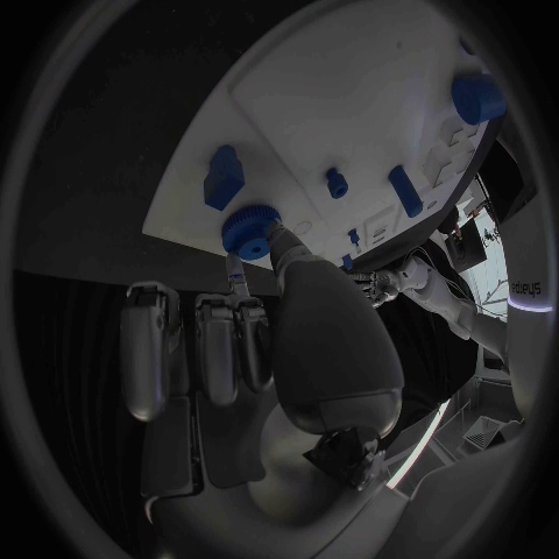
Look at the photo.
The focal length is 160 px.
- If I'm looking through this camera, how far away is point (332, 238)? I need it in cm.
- Roughly 22.6 cm.
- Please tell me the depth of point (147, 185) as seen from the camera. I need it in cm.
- About 7.9 cm.
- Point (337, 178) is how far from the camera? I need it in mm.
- That's 91 mm.
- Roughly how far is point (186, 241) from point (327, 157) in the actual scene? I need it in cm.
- The distance is about 13.4 cm.
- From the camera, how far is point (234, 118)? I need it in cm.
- Looks like 6.4 cm.
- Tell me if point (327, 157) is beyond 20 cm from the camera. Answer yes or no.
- No.
